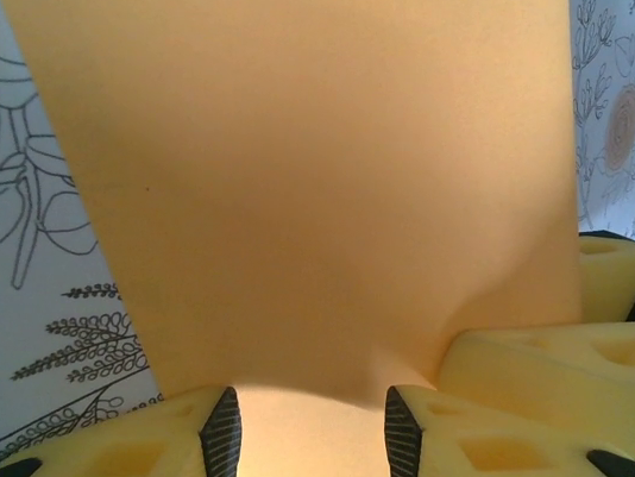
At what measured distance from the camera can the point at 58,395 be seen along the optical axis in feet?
0.23

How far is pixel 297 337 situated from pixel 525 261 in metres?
0.08

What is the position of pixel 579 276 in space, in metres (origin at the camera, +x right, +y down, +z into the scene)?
(0.074, 0.011, 0.133)

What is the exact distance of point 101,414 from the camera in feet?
0.25

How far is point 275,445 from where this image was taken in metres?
0.10

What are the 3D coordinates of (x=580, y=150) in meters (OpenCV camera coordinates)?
(0.105, -0.035, 0.186)

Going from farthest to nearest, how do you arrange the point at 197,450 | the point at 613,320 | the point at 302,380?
the point at 613,320 → the point at 302,380 → the point at 197,450

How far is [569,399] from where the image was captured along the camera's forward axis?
7.9 centimetres

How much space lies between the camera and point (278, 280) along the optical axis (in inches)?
3.73

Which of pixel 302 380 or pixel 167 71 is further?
pixel 302 380

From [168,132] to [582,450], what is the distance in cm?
7.6

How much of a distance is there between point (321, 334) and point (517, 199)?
7.9cm

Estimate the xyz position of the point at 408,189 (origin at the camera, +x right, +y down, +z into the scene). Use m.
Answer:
(0.022, -0.012, 0.113)

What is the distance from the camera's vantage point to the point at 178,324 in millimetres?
83

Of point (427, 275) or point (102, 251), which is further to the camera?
point (427, 275)

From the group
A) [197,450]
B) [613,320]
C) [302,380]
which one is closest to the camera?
[197,450]

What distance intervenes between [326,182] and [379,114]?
0.02 meters

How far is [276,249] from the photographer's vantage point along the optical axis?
9.3cm

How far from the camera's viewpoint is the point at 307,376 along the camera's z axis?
106mm

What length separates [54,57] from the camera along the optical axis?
6.1 centimetres

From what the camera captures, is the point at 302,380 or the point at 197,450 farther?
the point at 302,380

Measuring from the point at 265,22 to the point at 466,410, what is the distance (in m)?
0.07

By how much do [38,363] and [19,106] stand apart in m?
0.04
